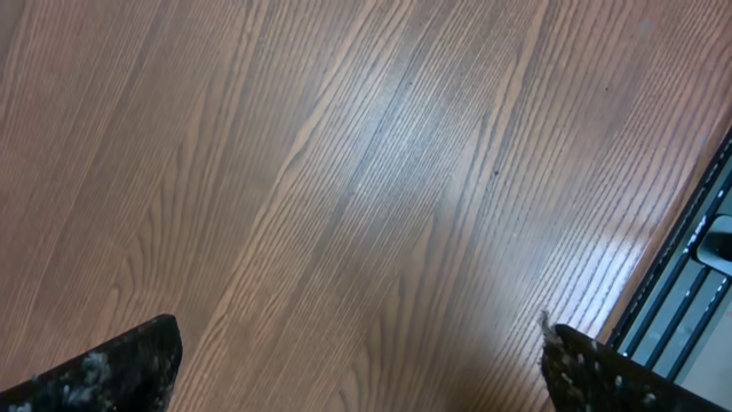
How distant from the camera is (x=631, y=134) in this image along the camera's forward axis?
352 mm

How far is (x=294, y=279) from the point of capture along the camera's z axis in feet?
1.310

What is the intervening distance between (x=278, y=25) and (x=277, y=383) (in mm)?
388

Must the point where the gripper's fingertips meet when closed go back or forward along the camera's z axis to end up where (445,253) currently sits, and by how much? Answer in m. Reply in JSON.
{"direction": "forward", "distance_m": 0.282}

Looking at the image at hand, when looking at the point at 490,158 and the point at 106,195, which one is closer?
the point at 490,158

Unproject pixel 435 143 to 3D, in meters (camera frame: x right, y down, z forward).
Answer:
(0.069, -0.064, 0.377)

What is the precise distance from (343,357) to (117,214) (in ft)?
1.007

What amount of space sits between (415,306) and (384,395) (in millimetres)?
101

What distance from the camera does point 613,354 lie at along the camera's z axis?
0.074 meters

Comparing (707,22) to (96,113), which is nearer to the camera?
(707,22)

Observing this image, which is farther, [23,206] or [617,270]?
[23,206]

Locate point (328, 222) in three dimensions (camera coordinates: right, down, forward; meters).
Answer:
(-0.040, 0.017, 0.393)

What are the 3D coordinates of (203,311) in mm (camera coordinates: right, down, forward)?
(-184, 118, 415)

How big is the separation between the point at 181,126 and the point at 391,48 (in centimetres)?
24.7

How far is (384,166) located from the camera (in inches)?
15.14

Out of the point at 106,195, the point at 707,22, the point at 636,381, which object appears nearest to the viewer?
the point at 636,381

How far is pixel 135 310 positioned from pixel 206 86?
26.9 cm

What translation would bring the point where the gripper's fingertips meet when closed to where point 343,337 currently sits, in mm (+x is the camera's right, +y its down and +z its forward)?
(-24, 104, 298)

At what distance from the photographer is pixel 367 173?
1.270 feet

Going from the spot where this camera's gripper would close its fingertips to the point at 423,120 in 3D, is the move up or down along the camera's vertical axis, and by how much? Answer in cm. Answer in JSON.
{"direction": "up", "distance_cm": 12.1}

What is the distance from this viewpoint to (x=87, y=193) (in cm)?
43.3

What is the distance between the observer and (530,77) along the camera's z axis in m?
0.364

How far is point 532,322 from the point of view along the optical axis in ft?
1.204

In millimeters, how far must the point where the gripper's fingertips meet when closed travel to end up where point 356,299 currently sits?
302

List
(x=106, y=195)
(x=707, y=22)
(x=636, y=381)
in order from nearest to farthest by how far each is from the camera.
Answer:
(x=636, y=381) → (x=707, y=22) → (x=106, y=195)

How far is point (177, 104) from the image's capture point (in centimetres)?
41.6

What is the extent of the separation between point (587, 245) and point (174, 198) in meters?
0.438
